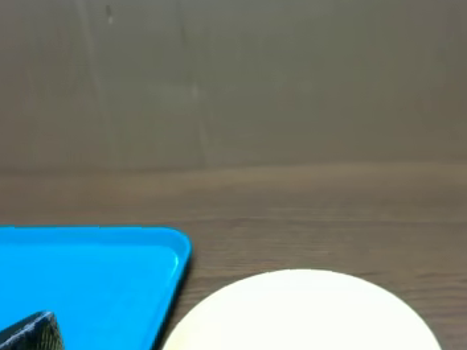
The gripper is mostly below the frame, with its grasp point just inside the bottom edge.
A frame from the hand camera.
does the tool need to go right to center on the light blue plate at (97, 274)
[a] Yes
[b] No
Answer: b
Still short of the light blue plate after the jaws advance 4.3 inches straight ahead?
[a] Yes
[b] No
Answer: a
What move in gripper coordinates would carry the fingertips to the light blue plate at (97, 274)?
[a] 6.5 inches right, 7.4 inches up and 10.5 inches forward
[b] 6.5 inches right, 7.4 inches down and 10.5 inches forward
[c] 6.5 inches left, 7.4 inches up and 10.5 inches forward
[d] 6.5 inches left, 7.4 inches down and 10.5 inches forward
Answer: d
